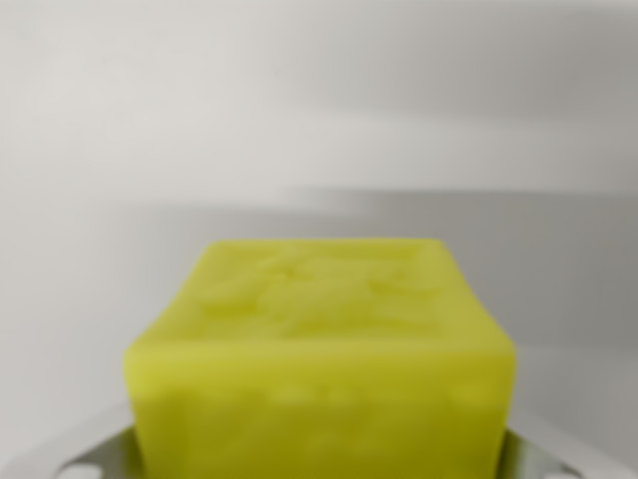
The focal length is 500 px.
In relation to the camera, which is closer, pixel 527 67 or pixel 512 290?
pixel 527 67

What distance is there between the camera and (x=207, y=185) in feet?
0.57

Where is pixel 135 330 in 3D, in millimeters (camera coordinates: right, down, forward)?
(-71, 33, 189)

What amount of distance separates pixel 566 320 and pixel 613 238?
33 millimetres

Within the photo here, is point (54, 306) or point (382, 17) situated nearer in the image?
point (382, 17)

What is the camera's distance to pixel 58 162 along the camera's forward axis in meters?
0.17

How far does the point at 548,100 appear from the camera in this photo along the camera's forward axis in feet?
0.54

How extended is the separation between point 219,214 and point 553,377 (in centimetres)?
13.6

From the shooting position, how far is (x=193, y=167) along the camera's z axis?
6.80 inches

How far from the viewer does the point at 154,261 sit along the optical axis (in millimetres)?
182

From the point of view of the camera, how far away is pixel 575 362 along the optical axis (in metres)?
0.19

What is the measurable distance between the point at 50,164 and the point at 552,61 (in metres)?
0.17

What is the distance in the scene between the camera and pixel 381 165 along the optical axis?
17.1cm

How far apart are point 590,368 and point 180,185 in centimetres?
16.2

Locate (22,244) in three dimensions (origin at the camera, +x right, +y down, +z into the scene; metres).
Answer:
(-0.108, 0.001, 0.181)

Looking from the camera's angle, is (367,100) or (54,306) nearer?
(367,100)

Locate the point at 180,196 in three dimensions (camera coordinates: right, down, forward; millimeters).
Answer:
(-51, -16, 176)

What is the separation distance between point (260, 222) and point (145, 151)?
4.5 centimetres

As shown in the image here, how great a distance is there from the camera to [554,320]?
18.3cm

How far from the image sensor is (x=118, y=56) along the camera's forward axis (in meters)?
0.16

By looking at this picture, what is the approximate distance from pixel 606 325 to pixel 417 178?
88 mm
